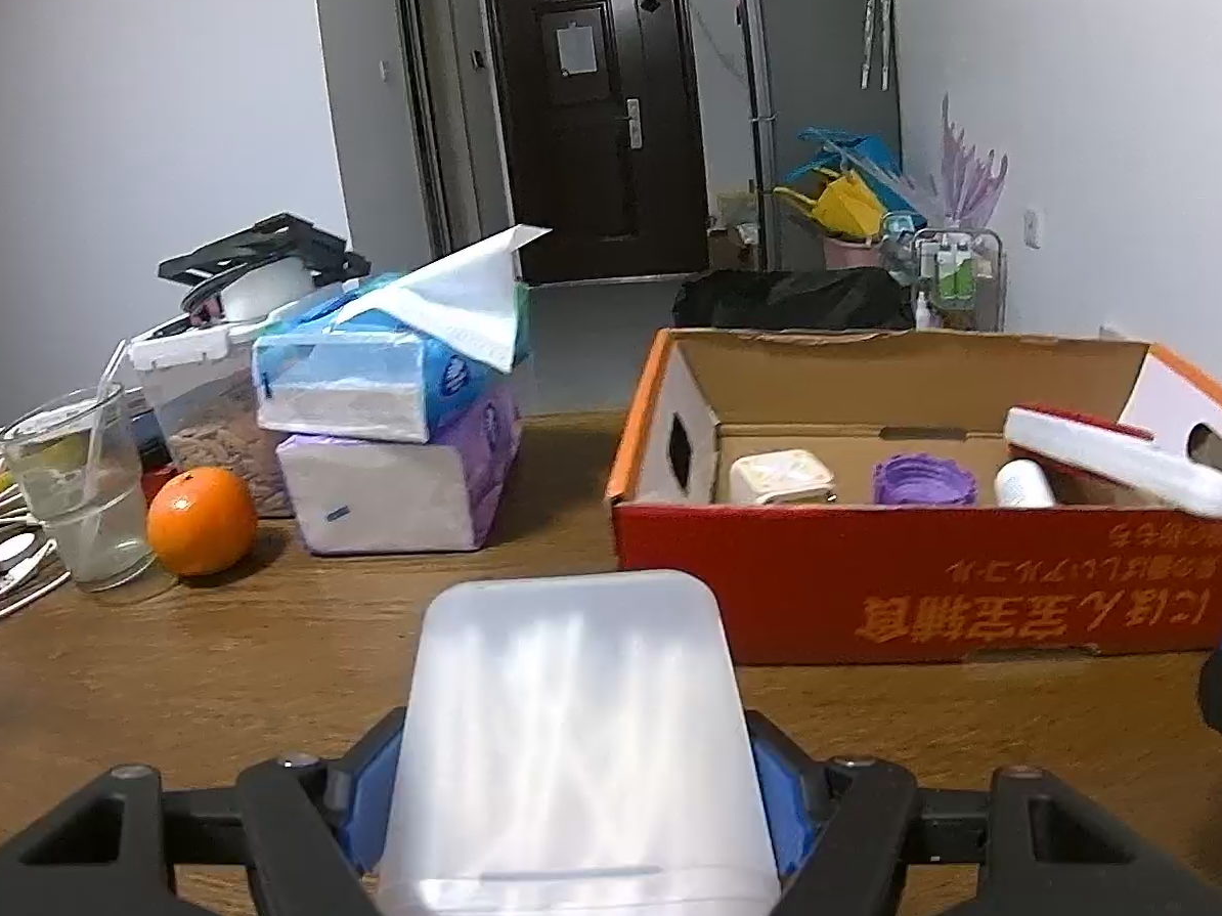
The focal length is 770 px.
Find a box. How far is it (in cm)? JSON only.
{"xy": [1108, 572], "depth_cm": 23.2}
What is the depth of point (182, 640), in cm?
34.5
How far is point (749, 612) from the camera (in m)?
0.270
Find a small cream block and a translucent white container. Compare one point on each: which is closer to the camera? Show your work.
Small cream block: pixel (779, 476), depth ≈ 34.7 cm
Translucent white container: pixel (574, 776), depth ≈ 11.7 cm
Depths: 11.7 < 34.7
Closer: translucent white container
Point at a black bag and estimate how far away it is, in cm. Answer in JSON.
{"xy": [739, 300], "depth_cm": 141.1}
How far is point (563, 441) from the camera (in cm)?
49.7
